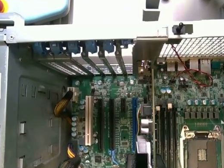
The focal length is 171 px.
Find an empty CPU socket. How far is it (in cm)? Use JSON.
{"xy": [200, 151], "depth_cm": 29.6}
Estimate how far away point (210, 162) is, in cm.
29.3
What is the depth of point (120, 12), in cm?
33.8
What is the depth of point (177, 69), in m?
0.300
